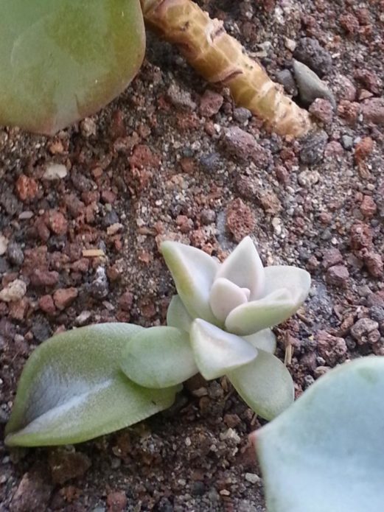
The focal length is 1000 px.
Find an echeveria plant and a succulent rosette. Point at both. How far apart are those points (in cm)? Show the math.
Echeveria plant: at (165, 354), depth ≈ 13.5 cm
Succulent rosette: at (222, 325), depth ≈ 14.0 cm
Offset in the image plane ≈ 0.9 cm
Depth offset = 14.0 - 13.5 = 0.5 cm
Total distance = √(offset in the image plane² + depth offset²) = √(0.9² + 0.5²) = 1.0 cm
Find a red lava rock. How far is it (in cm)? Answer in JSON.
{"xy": [245, 146], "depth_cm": 16.0}
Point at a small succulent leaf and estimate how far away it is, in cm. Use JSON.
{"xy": [79, 390], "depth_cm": 13.9}
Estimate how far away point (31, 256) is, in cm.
15.1
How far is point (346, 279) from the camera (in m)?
0.157
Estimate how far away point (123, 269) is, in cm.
15.2
